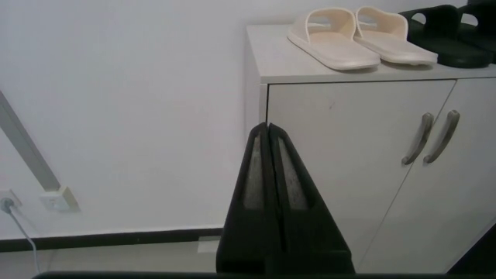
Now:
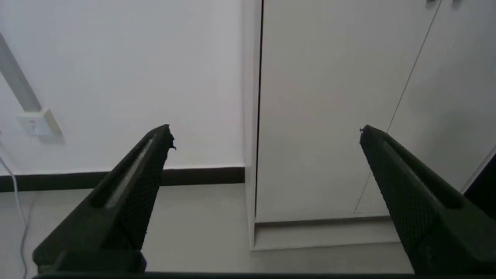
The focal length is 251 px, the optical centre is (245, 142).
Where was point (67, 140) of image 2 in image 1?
[82, 210]
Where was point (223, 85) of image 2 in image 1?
[226, 166]
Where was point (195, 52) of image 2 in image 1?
[201, 143]
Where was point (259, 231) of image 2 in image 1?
out of view
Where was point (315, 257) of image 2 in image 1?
out of view
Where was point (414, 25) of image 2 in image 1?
[392, 178]
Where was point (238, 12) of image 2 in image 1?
[240, 114]
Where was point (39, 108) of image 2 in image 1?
[58, 187]
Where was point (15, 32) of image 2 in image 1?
[36, 133]
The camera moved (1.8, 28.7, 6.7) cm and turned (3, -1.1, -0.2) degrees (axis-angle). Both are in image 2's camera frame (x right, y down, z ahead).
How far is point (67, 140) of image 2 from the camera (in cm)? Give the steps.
In image 1: (82, 210)
Lens distortion: small
Corrected for the turn = (82, 210) rotated by (-3, 1.1, 0.2) degrees = (86, 223)
Disparity in y = 223 - 140 = 83 px
Pixels from centre = 223 - 142 = 81 px
Depth = (focal length · move down - pixels from centre · move ahead) / disparity = (251 · 28.7 - 81 · 6.7) / 83 = (7203.7 - 542.7) / 83 = 6661 / 83 = 80.3 cm
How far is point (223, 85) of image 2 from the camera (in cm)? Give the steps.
In image 1: (226, 166)
Lens distortion: small
Corrected for the turn = (226, 166) rotated by (-3, 1.1, 0.2) degrees = (231, 179)
Disparity in y = 179 - 85 = 94 px
Pixels from centre = 179 - 142 = 37 px
Depth = (focal length · move down - pixels from centre · move ahead) / disparity = (251 · 28.7 - 37 · 6.7) / 94 = (7203.7 - 247.9) / 94 = 6955.8 / 94 = 74.0 cm
